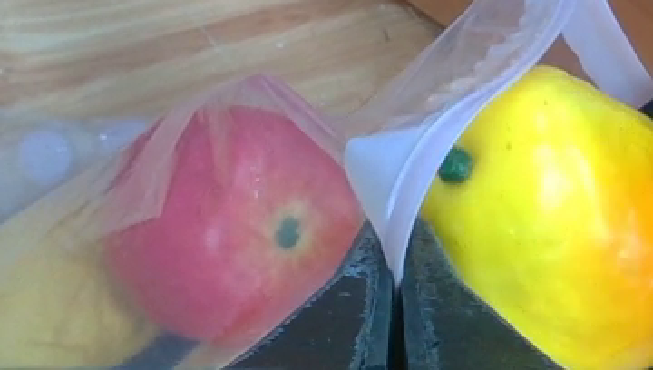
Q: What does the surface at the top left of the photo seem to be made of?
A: Wood or wood-look material
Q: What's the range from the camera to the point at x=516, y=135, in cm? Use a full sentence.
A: The depth of the point at x=516, y=135 is 14.1 cm.
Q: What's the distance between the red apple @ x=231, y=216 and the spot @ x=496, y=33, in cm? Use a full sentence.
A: Going straight from the red apple @ x=231, y=216 to the spot @ x=496, y=33 covers 10.4 cm.
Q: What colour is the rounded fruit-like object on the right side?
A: It is bright yellow with an orange tint toward the right.
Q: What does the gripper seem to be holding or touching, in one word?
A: Bag
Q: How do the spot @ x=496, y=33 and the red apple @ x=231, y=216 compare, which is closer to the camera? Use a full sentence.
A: Depth-wise, of the spot @ x=496, y=33 and the red apple @ x=231, y=216, the nearer is the spot @ x=496, y=33.
